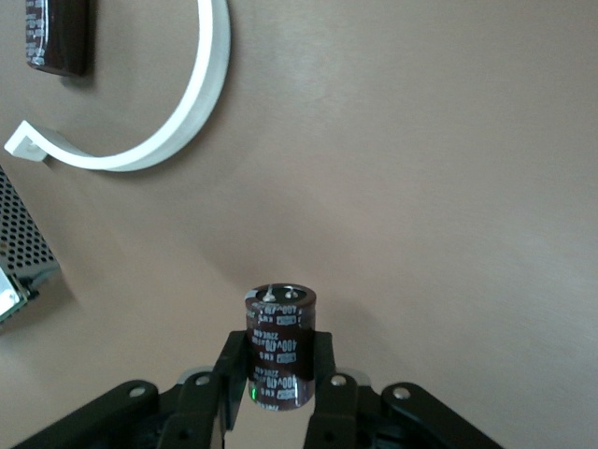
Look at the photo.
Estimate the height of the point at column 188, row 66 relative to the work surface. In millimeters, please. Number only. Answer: 0
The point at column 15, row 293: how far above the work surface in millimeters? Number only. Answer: 38
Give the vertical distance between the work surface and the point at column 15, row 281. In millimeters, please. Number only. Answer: 34
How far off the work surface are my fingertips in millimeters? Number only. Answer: 67
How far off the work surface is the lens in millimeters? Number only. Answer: 216
